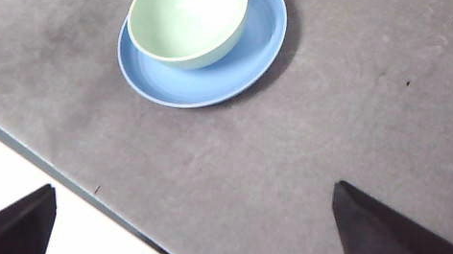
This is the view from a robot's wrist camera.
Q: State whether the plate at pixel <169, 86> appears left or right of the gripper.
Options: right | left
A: left
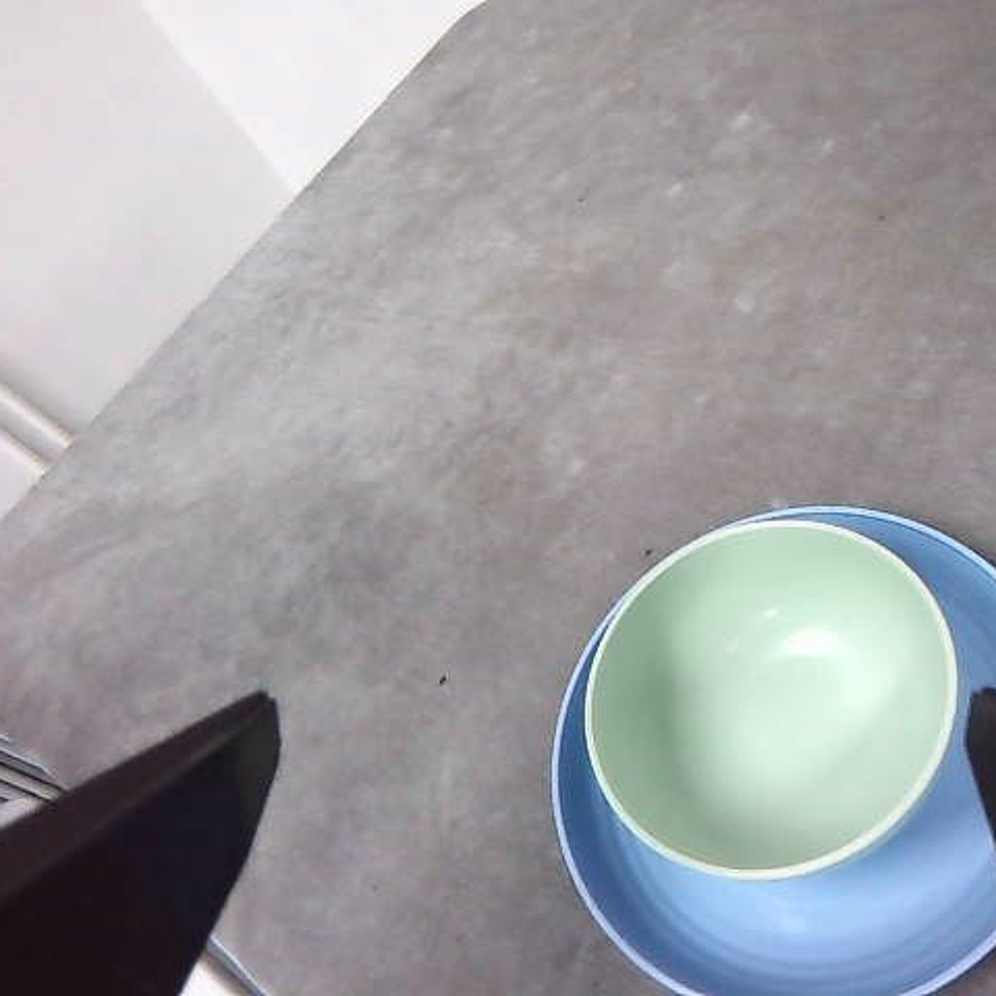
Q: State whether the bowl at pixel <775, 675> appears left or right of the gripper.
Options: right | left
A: right
